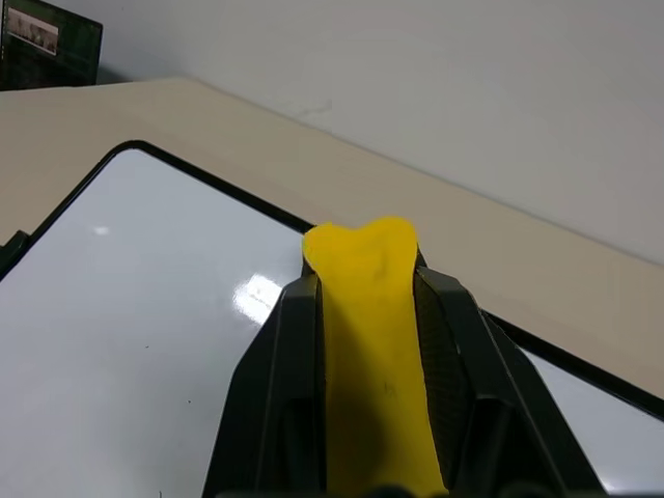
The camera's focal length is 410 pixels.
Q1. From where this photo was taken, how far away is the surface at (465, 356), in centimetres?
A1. Approximately 6.7 centimetres.

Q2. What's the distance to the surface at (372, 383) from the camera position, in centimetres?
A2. Approximately 9.0 centimetres.

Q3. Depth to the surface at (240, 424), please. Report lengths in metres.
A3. Approximately 0.061 metres.

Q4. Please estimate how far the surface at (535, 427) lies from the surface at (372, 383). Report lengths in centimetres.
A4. Approximately 3.7 centimetres.

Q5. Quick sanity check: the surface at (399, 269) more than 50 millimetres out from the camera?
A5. Yes.

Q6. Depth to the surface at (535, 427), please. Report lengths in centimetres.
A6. Approximately 5.9 centimetres.

